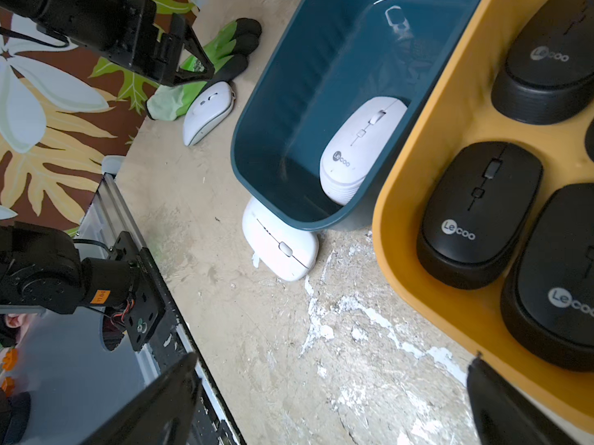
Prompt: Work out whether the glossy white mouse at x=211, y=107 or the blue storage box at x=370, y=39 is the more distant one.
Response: the glossy white mouse

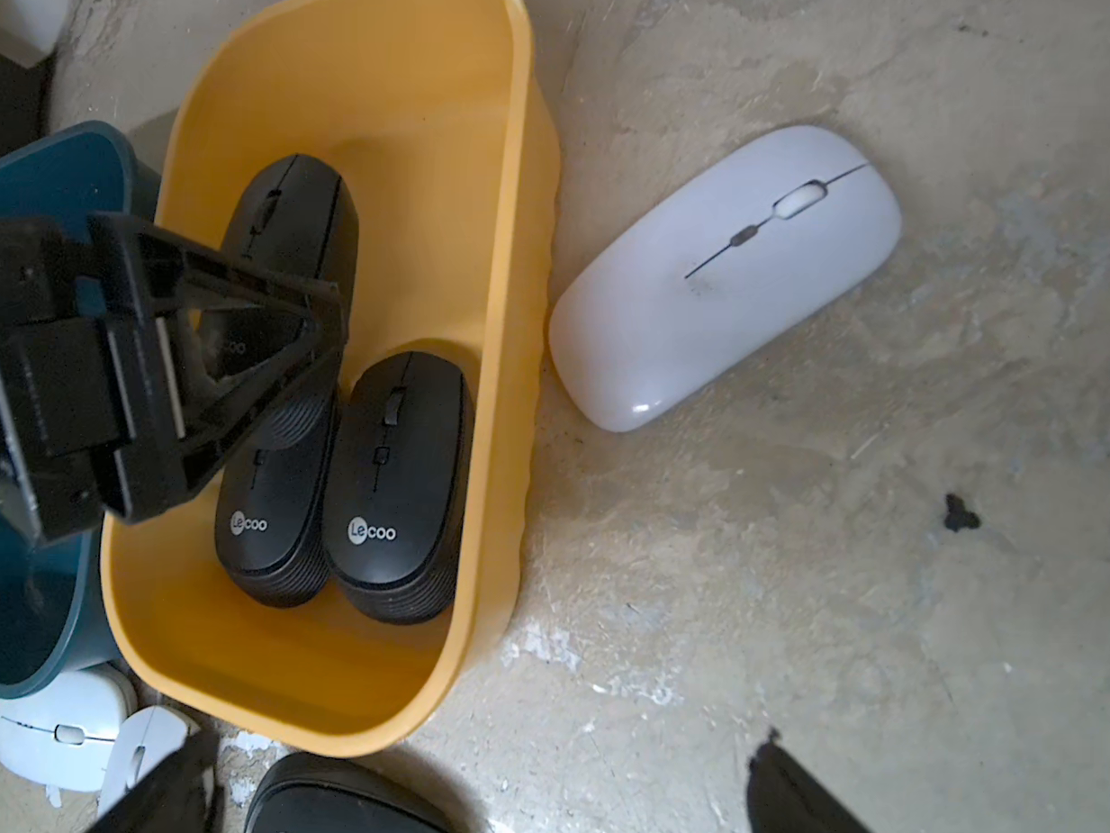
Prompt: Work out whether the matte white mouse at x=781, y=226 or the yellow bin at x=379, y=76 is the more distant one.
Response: the yellow bin

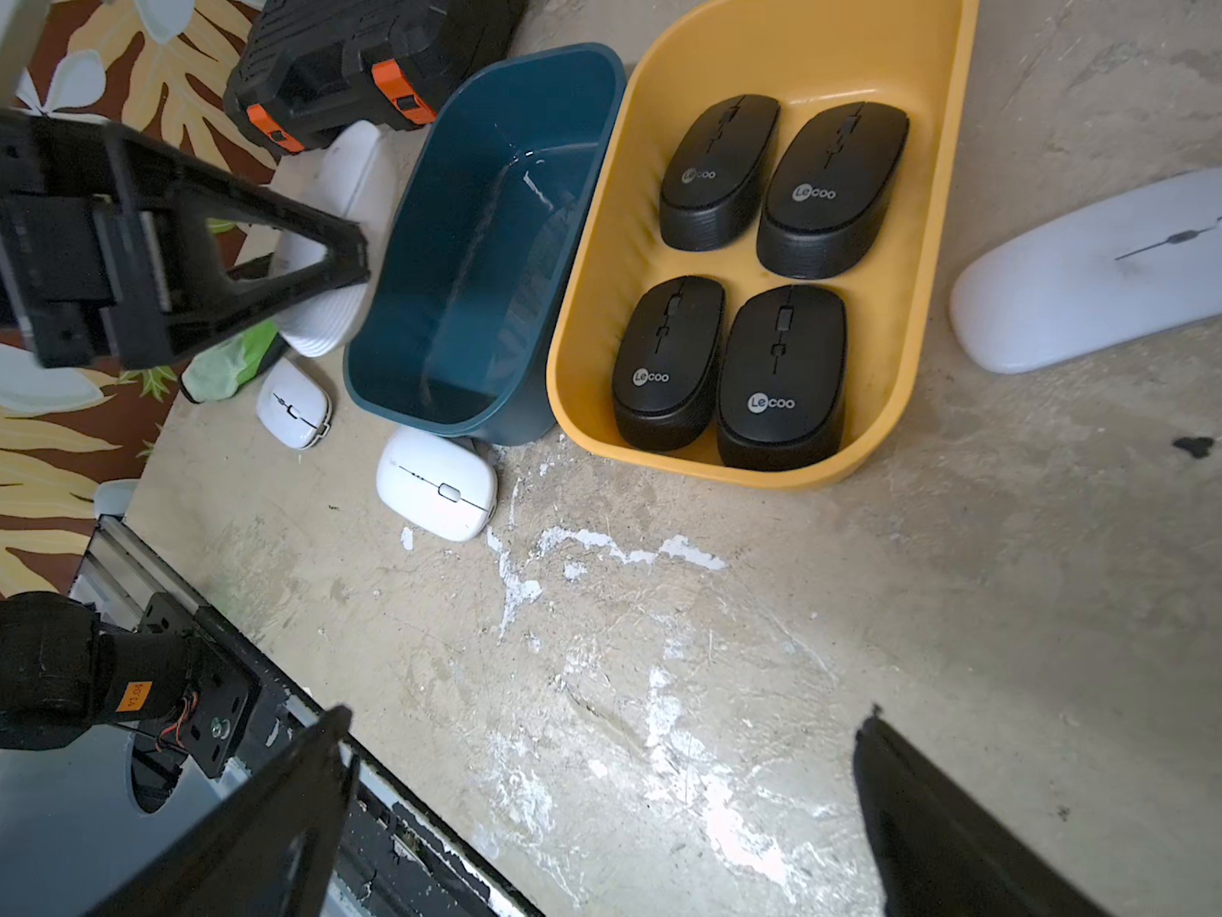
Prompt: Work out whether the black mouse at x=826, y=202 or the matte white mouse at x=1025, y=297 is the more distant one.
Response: the black mouse

